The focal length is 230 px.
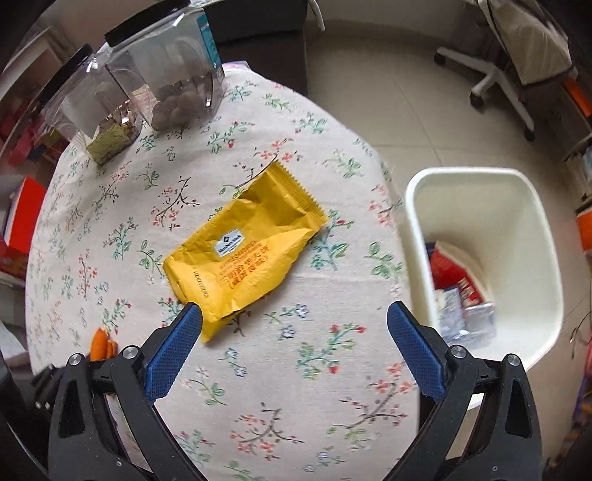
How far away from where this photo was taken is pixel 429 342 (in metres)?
0.070

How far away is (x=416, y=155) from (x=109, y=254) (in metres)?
0.630

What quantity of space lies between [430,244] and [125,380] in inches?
15.31

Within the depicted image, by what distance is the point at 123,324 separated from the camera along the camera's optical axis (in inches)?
6.03

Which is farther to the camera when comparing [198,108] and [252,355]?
[198,108]

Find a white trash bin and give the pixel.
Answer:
(533, 207)

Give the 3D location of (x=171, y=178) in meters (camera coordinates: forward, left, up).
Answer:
(0.192, 0.122, 0.062)

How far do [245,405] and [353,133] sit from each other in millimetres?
252

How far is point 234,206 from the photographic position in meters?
0.159

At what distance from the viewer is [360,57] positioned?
0.646m

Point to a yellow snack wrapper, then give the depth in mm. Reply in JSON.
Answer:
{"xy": [244, 246], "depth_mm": 159}

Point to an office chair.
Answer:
(518,48)

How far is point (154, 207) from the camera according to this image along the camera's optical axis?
0.607 ft

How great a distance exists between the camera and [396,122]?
1.730ft

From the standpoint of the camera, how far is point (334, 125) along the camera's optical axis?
20.5cm

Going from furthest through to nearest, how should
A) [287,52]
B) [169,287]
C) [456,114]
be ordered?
[456,114] > [287,52] > [169,287]

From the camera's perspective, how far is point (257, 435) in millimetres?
122

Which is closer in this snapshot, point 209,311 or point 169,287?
point 209,311

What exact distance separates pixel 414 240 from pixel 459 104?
0.810 metres

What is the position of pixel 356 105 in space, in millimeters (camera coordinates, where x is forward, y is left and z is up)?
(552, -170, 389)
